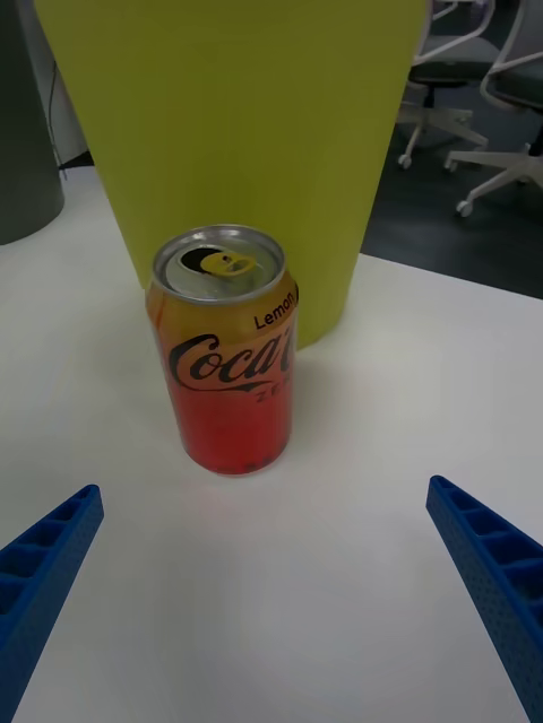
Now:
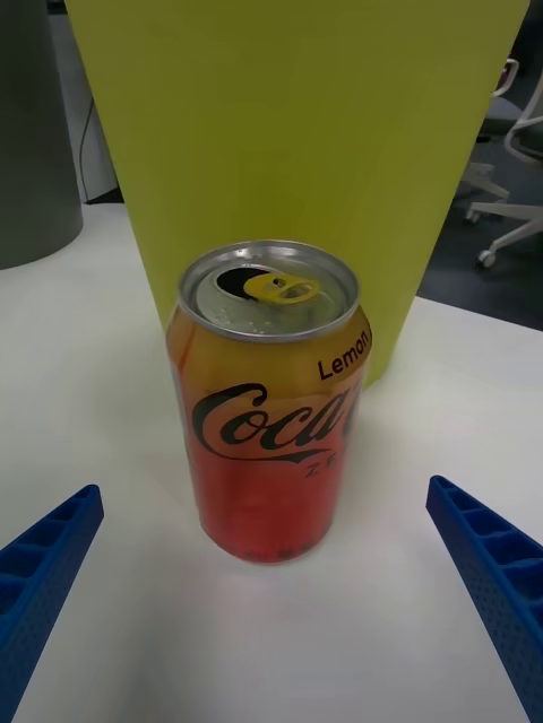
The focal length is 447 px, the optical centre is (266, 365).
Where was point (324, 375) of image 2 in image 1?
[259, 326]
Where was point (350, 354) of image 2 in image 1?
[278, 309]
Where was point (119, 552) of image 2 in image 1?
[122, 474]
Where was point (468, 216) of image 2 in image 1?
[447, 165]
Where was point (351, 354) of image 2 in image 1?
[279, 309]
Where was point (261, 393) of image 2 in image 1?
[214, 340]
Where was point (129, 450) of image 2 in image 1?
[124, 397]
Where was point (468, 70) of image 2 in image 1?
[374, 78]
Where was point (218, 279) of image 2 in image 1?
[182, 258]
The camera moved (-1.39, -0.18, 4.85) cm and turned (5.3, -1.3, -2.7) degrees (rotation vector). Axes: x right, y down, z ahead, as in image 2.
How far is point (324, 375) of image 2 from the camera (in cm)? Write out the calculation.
Match in image 1: (259, 326)
Lens distortion: small
Without the rotation = (259, 326) rotated by (-5.3, 1.3, 2.7) degrees = (270, 367)
Disparity in x = 270 − 324 = -54 px
Pixels from centre = 270 − 266 = 4 px
Depth = (focal length × move right − pixels from centre × move ahead) ÷ disparity = (447 × (-1.39) − 4 × 4.85) ÷ (-54) = (-621.33 − 19.4) ÷ (-54) = -640.73 ÷ (-54) = 11.9 cm
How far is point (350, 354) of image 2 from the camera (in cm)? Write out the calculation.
Match in image 1: (278, 309)
Lens distortion: small
Without the rotation = (278, 309) rotated by (-5.3, 1.3, 2.7) degrees = (290, 351)
Disparity in x = 290 − 350 = -60 px
Pixels from centre = 290 − 266 = 24 px
Depth = (focal length × move right − pixels from centre × move ahead) ÷ disparity = (447 × (-1.39) − 24 × 4.85) ÷ (-60) = (-621.33 − 116.4) ÷ (-60) = -737.73 ÷ (-60) = 12.3 cm
